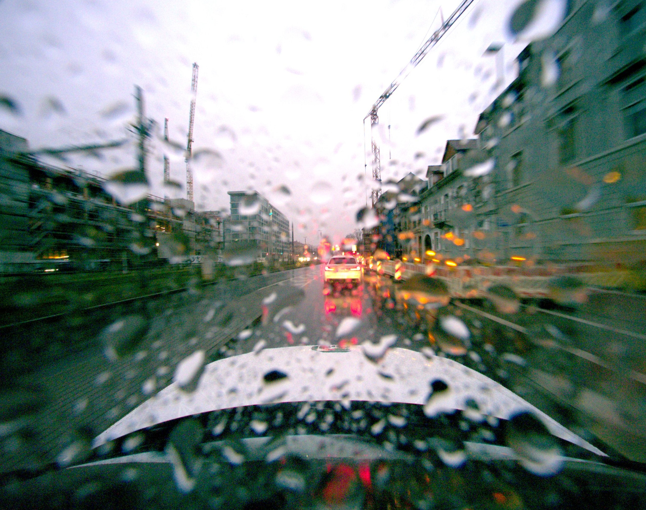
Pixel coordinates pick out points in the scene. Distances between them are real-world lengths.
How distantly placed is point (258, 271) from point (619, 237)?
864 inches

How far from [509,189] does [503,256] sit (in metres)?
4.30

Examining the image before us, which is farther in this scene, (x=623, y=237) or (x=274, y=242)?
(x=274, y=242)

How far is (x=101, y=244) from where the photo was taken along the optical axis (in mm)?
45871

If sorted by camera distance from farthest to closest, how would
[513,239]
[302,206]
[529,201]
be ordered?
[302,206] > [513,239] > [529,201]

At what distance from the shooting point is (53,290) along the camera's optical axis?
12763 mm

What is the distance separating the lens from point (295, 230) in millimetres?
33687

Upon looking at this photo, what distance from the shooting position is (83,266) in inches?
1501

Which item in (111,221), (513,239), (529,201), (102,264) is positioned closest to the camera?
(529,201)

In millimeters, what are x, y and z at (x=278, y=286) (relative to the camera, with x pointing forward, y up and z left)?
(10207, -1388, 2093)

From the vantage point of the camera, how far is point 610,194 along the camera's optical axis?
9.71 m

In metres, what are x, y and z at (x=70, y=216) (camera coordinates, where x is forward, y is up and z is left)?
(40.99, 6.30, 43.62)

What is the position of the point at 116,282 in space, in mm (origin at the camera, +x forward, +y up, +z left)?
(16508, -1966, 14399)

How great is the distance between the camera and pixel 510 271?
7366 millimetres

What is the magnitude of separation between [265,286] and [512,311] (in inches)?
389

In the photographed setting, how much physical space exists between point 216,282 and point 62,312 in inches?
261

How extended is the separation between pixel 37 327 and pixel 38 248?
4827 cm

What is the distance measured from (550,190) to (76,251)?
64133mm

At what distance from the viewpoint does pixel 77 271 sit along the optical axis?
29883 millimetres

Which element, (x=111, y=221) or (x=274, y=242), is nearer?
(x=274, y=242)

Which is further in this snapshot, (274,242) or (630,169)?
(274,242)

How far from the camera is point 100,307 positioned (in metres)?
6.94

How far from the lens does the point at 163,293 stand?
9255 millimetres
